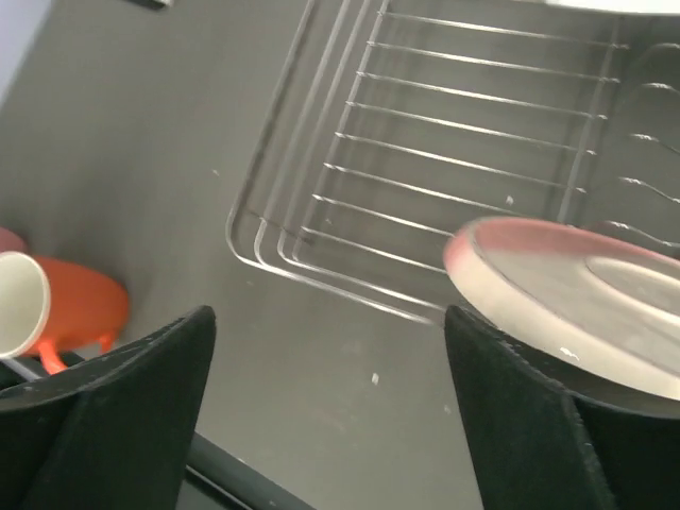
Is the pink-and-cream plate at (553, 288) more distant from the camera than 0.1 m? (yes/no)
yes
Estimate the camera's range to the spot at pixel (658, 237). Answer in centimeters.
about 31.5 cm
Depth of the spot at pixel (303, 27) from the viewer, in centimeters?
about 41.8 cm
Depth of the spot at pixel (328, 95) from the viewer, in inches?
about 15.7 in
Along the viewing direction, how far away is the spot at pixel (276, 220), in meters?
about 0.391 m
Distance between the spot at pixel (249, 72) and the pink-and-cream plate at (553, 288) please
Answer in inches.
about 14.5 in
